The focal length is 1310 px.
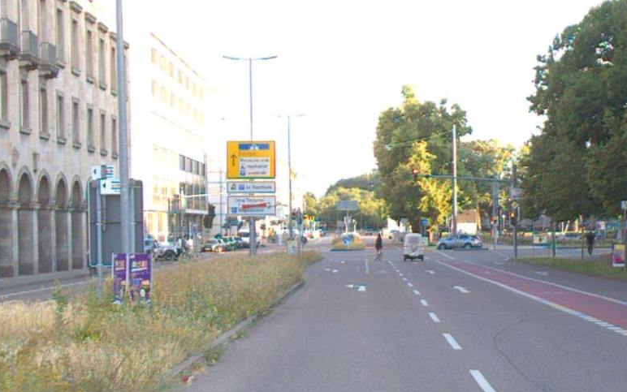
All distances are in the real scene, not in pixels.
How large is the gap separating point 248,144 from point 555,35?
1247 inches

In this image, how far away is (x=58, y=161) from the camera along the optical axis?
6828 centimetres

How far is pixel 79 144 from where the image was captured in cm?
7372

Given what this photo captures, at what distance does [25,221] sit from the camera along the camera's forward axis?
63.4 meters

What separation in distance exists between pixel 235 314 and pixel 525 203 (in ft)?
183

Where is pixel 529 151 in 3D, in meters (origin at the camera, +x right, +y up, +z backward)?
(13.01, 2.56, -78.67)

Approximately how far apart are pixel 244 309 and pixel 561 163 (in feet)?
154

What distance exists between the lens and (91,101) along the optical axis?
7709 centimetres

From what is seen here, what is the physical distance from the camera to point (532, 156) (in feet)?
259

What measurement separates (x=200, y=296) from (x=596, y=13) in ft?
190

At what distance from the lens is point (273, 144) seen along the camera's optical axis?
5348cm

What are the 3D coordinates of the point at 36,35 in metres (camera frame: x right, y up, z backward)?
(-13.37, 7.40, -64.47)

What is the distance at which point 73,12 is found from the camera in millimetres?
72365

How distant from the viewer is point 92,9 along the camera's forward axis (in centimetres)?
7770

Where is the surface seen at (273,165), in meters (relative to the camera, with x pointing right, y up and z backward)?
(-1.61, 1.16, -53.48)

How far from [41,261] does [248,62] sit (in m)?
18.1

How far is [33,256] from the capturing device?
6335 centimetres

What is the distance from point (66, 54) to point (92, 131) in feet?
24.1
